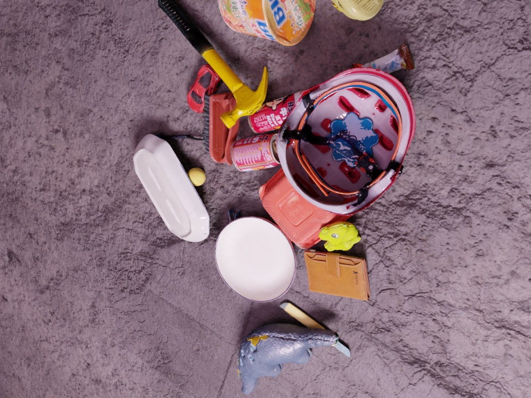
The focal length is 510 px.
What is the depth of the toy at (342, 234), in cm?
97.4
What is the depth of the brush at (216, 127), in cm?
102.1
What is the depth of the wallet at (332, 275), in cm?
103.1
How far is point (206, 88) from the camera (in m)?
1.015
